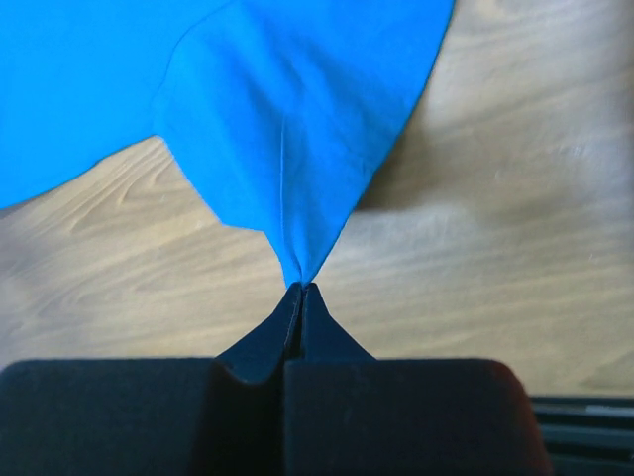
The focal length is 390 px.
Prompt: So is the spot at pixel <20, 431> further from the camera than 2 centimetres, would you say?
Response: yes

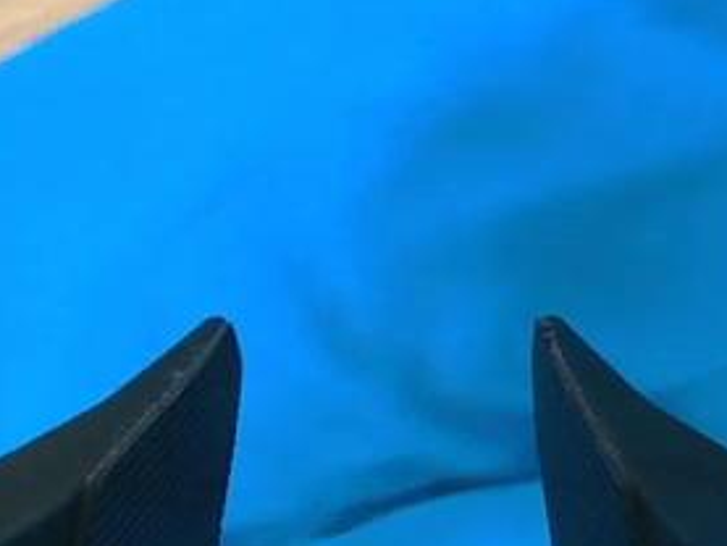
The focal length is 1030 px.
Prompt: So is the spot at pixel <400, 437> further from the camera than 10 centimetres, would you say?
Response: yes

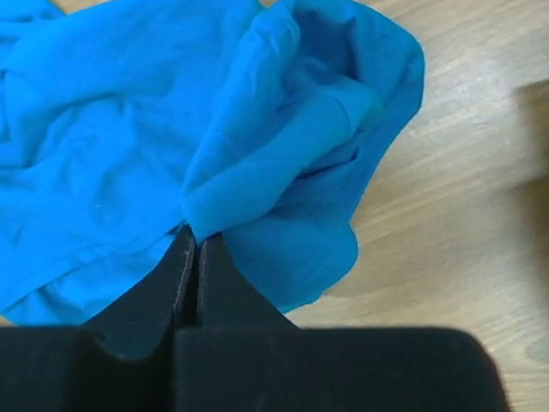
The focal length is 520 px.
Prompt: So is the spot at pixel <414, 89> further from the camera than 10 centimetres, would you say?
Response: yes

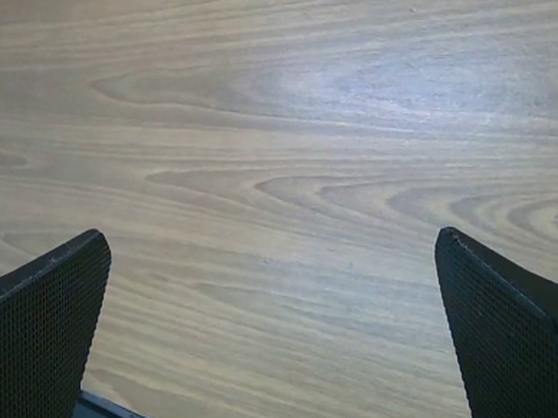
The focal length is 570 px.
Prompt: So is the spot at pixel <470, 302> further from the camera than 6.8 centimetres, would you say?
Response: yes

